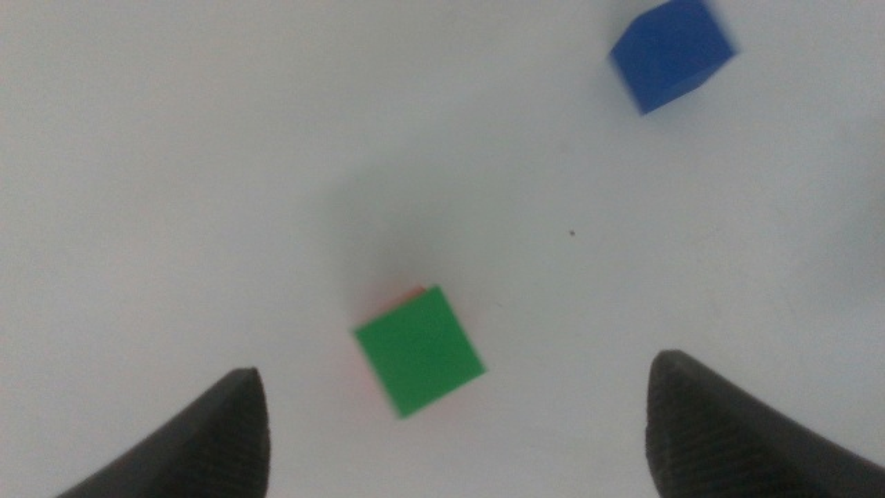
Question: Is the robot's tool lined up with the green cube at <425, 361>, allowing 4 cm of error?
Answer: No.

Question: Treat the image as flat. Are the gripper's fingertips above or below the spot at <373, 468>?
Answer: Above.

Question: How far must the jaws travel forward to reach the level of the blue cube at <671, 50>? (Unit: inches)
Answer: 12.8 in.

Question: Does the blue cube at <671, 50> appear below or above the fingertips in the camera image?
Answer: Above.

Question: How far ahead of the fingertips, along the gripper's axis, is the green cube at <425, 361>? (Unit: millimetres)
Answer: 154 mm.

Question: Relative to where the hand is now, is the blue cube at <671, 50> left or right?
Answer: Right.

